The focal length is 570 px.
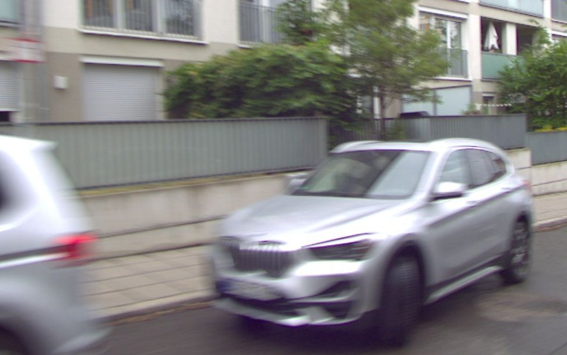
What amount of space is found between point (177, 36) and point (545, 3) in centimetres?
1864

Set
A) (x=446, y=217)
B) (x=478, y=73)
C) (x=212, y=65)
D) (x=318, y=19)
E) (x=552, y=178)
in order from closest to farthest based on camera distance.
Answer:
(x=446, y=217) < (x=212, y=65) < (x=318, y=19) < (x=552, y=178) < (x=478, y=73)

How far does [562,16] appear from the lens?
25744mm

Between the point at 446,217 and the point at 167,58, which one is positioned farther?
the point at 167,58

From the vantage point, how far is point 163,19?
42.3ft

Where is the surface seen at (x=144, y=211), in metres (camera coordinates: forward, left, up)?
(7.71, 1.86, -0.43)

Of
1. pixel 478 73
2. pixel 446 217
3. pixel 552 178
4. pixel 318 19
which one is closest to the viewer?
pixel 446 217

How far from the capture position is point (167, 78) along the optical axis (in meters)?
12.8

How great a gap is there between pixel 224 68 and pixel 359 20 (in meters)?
3.47

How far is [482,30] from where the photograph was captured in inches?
850

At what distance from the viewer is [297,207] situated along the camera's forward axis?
493 cm

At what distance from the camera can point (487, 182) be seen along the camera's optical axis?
600 cm

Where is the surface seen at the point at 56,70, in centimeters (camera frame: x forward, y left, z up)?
(1113, 446, 202)

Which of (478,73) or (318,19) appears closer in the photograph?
(318,19)

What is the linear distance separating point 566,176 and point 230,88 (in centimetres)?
1125

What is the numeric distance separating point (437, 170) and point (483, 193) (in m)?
0.73

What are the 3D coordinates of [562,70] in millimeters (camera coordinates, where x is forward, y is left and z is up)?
(20217, -9915, 3649)

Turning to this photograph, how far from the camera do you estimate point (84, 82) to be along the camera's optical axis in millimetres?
11754

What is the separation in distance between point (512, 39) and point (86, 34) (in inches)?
707

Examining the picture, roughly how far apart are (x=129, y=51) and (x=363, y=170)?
24.2 feet

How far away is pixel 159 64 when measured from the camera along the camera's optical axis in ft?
42.2

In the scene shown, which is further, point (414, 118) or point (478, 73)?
point (478, 73)

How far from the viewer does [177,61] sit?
509 inches
